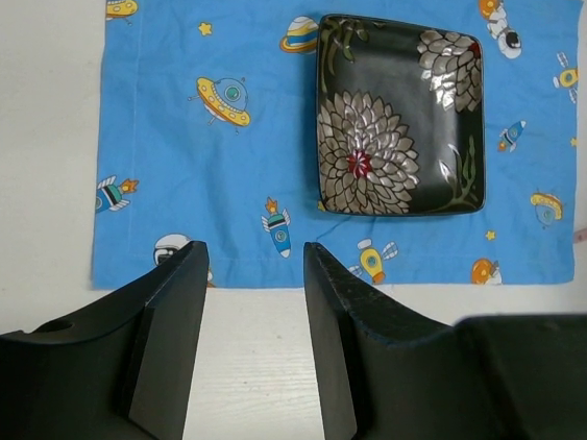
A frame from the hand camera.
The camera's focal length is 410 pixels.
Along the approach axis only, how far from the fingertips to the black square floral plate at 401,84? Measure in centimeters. Estimated 27.7 cm.
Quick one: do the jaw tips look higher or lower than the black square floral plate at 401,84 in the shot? In the shot, the jaw tips appear lower than the black square floral plate at 401,84.
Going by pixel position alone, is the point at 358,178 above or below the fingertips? In the photo, the point at 358,178 is above the fingertips.
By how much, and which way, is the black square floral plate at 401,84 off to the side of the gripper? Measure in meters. 0.144 m to the right to line up with the black square floral plate at 401,84.
